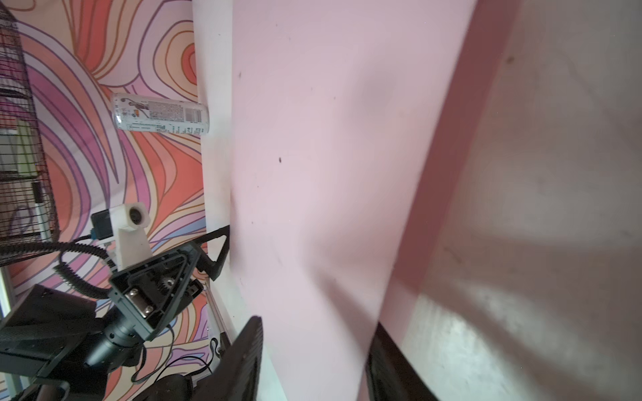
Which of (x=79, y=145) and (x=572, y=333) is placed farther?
(x=79, y=145)

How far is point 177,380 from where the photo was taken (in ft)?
1.200

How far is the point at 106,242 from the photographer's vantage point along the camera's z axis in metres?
0.258

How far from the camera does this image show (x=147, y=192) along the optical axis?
1.809 feet

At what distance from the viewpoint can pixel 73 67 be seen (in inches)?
17.61

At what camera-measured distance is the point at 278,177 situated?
0.134 m

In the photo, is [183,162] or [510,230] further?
[183,162]

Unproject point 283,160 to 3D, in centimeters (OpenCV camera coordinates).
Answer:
(-1.4, -2.1, 12.4)

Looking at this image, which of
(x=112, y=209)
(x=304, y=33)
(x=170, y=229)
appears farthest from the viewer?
(x=170, y=229)

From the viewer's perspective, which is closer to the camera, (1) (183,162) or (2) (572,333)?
(2) (572,333)

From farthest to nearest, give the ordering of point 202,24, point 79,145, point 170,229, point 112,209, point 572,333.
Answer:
point 170,229, point 79,145, point 202,24, point 112,209, point 572,333

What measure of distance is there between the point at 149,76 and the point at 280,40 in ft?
1.828

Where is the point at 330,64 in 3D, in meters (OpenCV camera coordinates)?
(0.008, -0.049, 0.087)

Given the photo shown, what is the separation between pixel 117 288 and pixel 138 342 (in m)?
0.102

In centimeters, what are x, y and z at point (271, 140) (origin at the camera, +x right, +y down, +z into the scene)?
(-2.3, -3.4, 13.8)

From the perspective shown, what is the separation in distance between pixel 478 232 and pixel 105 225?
343mm

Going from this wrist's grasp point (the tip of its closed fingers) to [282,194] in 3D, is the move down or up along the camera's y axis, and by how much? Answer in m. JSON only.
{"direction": "up", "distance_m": 0.054}

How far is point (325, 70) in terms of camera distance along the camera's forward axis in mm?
90

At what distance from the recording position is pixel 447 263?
3.68 inches

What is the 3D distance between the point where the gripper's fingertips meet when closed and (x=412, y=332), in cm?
5.5

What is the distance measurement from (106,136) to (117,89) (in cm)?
9.9

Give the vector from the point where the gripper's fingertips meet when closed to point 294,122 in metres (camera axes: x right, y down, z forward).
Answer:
(-0.006, -0.087, 0.018)

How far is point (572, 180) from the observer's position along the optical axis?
6.3cm

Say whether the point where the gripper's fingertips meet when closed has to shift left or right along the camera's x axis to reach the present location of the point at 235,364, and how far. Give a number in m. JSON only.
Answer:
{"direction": "left", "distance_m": 0.021}

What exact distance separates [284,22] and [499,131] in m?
0.109

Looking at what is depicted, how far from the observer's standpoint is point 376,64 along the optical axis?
6.8cm

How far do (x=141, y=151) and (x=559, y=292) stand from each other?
67.2 cm
